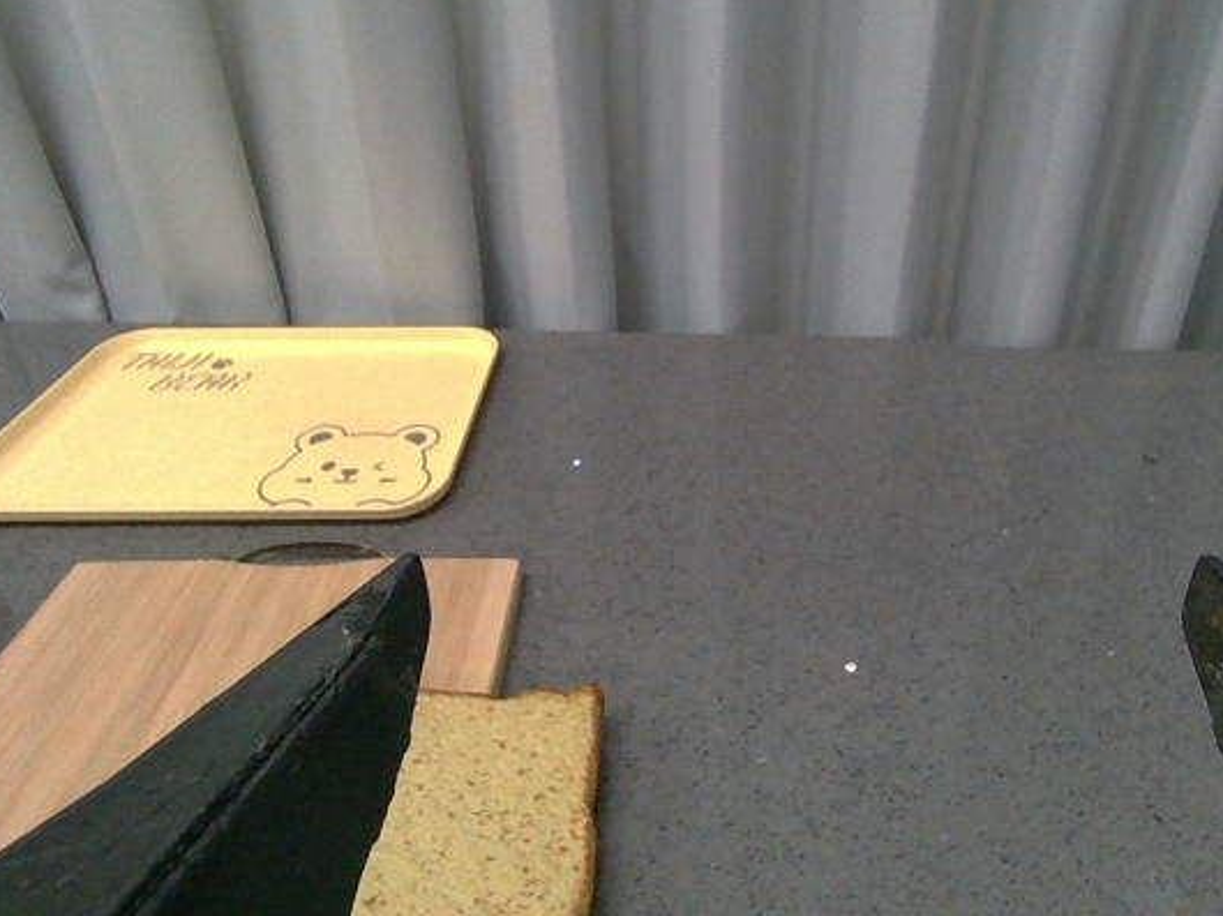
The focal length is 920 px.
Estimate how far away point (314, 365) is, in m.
0.694
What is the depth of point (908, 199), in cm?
68.5
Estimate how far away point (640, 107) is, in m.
0.691
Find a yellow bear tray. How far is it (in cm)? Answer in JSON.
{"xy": [174, 421], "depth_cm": 62.8}
